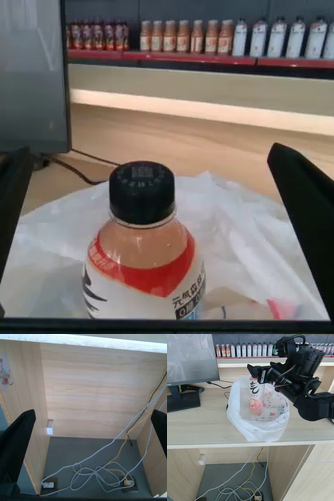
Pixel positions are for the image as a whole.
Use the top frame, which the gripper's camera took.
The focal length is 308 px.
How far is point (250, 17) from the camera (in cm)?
154.5
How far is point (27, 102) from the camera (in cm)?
36.9
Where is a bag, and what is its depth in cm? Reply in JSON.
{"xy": [257, 241], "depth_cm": 22.8}
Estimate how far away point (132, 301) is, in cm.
13.5
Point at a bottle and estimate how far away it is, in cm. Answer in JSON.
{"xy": [144, 250], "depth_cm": 13.6}
